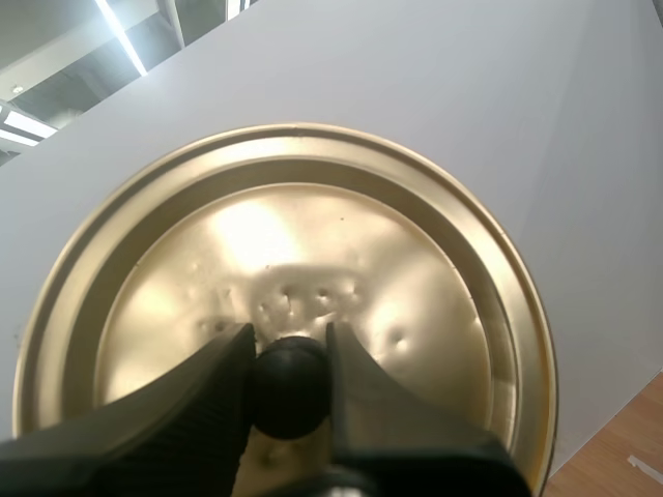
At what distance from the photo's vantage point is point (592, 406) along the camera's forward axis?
2.098 ft

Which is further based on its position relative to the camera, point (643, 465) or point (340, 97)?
point (643, 465)

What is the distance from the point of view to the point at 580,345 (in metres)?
0.616

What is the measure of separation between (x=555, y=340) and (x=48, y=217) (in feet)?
2.187

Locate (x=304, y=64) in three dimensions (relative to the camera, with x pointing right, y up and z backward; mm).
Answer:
(-38, 198, -434)

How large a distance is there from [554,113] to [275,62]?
38.2 centimetres

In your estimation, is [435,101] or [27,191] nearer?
[27,191]

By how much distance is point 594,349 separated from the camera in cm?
62.4

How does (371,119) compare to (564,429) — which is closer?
(371,119)

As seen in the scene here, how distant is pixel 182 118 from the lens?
16.08 inches

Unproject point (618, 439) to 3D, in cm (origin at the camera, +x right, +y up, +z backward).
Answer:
(43.4, -29.8, -61.8)

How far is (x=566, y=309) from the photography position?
0.598m

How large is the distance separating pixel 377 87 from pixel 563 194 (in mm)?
312

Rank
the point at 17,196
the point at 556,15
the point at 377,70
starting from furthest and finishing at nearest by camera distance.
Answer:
the point at 556,15, the point at 377,70, the point at 17,196

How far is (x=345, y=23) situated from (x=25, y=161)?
35.2cm

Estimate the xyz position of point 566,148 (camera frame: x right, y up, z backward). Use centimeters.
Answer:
(31.8, 13.8, -55.9)

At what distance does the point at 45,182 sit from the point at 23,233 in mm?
54

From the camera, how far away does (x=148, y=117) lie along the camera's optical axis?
0.399 m

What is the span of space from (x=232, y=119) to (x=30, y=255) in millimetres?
240

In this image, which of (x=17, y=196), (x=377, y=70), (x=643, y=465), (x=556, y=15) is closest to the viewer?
(x=17, y=196)

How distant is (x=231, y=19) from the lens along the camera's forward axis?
0.403 meters

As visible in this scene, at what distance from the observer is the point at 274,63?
425mm

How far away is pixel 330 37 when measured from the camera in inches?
17.25
